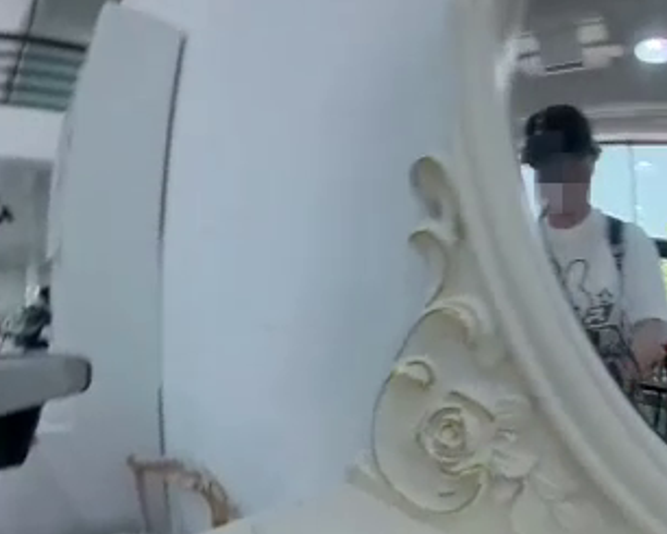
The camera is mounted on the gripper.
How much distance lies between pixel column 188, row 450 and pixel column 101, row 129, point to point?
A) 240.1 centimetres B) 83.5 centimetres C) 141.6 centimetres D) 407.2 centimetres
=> B
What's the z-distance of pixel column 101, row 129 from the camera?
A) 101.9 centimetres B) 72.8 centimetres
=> B
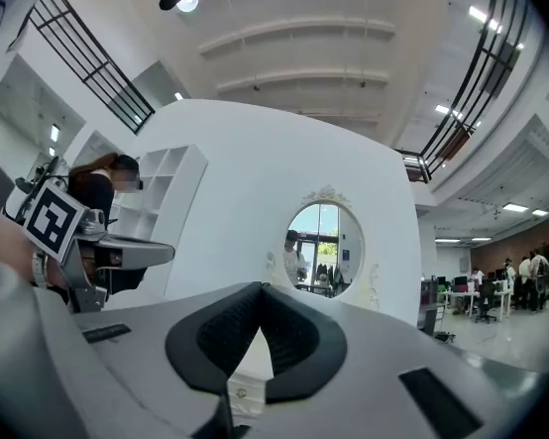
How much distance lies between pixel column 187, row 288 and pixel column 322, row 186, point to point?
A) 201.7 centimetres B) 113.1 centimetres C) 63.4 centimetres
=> B
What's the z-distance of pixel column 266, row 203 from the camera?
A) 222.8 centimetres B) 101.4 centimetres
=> B
